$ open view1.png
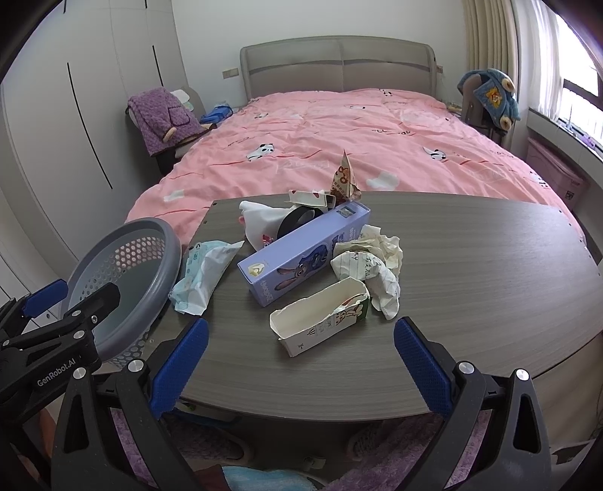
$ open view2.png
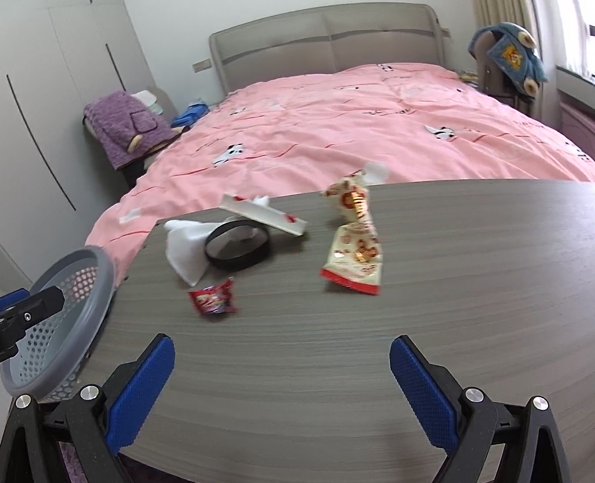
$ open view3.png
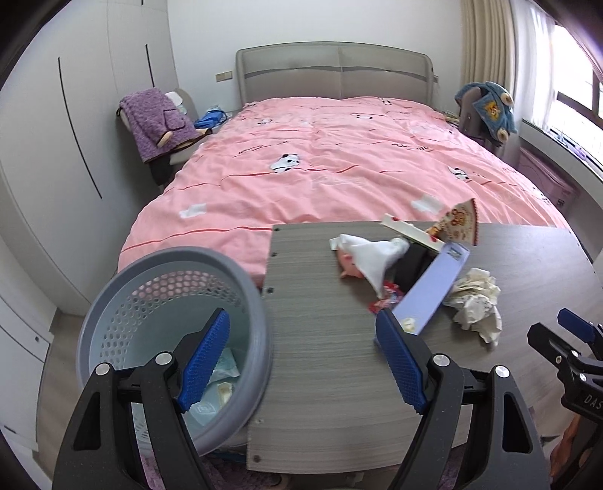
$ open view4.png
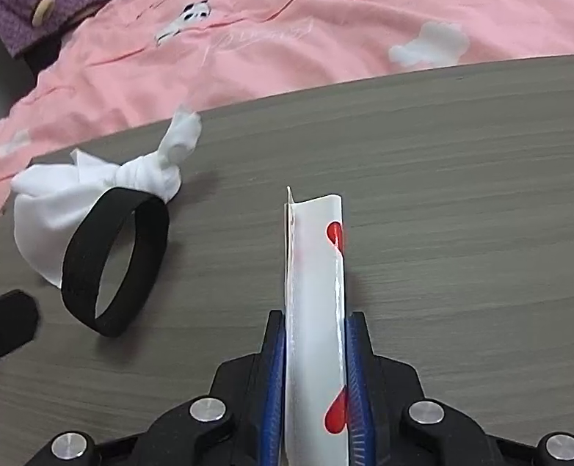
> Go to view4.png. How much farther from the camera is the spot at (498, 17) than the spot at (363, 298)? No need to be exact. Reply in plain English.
About 19cm.
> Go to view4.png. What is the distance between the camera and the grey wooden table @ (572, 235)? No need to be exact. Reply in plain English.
The camera is 14cm from the grey wooden table @ (572, 235).
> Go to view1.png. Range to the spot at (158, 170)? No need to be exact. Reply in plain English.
It's 155cm away.
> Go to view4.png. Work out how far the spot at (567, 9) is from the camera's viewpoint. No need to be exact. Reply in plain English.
I'd say 33cm.
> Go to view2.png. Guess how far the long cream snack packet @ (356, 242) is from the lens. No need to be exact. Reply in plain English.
23cm or so.
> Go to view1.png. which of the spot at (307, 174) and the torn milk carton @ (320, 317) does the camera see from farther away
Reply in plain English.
The spot at (307, 174).
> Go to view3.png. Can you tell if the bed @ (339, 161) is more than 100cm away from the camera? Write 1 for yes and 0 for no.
0
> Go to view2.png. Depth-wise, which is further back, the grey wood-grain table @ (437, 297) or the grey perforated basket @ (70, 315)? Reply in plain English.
The grey perforated basket is the more distant one.
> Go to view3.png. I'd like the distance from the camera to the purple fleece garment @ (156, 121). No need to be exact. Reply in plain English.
That's 96cm.
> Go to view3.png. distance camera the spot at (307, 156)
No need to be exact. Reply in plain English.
It's about 68cm away.
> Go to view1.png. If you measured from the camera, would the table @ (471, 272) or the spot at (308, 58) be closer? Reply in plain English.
The table @ (471, 272) is in front.
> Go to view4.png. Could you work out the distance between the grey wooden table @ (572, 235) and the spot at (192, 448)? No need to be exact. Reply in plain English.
It's about 15cm.
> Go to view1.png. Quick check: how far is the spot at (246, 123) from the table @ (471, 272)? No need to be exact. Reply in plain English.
Around 121cm.
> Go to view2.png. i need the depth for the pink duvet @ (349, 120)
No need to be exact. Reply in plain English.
I'd estimate 71cm.
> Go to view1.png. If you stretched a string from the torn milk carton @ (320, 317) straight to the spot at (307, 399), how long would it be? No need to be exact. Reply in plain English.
They're about 7cm apart.
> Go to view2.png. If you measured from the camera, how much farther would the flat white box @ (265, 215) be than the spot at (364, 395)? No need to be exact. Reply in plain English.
By about 11cm.
